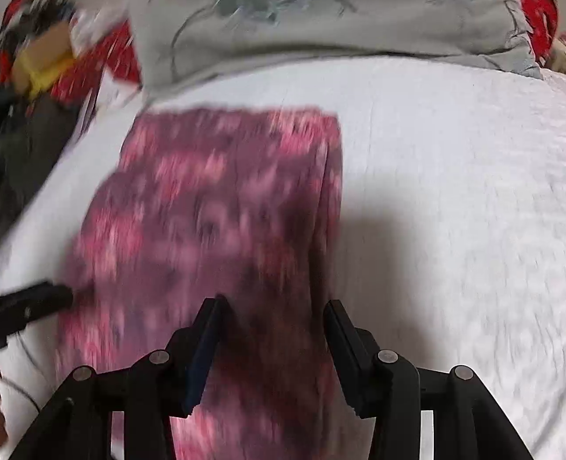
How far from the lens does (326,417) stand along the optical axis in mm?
104

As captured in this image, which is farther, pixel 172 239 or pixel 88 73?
pixel 88 73

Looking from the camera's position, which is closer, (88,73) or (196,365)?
(196,365)

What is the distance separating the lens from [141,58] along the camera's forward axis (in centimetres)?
35.1

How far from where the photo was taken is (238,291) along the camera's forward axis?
13.3cm

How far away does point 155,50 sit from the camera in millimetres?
332

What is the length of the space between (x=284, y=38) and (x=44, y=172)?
64.1 centimetres

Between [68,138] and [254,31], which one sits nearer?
[254,31]

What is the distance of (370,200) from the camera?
0.551 ft

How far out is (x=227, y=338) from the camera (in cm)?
12.2

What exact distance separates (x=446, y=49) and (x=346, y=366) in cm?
34.9

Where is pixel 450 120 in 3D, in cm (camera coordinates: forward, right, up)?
(18.4, 14.3, 9.2)

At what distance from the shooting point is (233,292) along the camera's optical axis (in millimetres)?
133

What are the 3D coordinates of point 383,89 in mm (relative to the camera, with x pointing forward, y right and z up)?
(226, 99, 136)

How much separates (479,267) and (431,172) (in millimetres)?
73

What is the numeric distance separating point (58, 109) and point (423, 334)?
889 mm

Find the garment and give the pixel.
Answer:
(210, 206)

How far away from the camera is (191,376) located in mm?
71
